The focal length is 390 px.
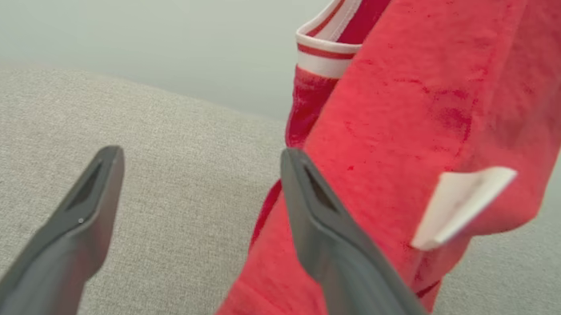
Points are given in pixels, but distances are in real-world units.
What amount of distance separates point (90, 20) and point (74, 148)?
550 millimetres

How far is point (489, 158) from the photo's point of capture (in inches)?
5.52

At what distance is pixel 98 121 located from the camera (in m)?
0.374

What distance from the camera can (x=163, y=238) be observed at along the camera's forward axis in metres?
0.274

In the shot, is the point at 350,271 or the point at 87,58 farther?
the point at 87,58

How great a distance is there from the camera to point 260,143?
45.6 centimetres

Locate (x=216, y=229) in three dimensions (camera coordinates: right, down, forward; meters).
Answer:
(-0.049, 0.056, 0.303)

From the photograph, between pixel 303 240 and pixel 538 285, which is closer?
pixel 303 240

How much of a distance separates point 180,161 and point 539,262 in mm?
363

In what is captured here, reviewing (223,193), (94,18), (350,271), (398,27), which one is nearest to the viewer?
(350,271)

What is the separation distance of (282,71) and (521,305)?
595 millimetres

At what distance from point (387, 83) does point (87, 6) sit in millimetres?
779

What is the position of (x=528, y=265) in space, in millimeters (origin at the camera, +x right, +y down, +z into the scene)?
(230, 101, 428)

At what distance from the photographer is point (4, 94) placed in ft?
1.204

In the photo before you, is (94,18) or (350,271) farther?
(94,18)

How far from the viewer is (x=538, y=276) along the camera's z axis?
0.417 metres

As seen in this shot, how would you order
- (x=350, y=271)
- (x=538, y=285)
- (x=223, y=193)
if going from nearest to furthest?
(x=350, y=271) < (x=223, y=193) < (x=538, y=285)

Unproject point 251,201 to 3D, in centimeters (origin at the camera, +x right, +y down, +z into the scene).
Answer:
(-2.5, 3.8, 34.8)

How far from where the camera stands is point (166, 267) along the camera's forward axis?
0.257 m

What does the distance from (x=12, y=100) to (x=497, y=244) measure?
20.43 inches

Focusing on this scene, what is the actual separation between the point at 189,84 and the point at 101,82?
1.182 feet

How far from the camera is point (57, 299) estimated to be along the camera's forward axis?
0.062 m

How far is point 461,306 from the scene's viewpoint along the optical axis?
33.4 centimetres
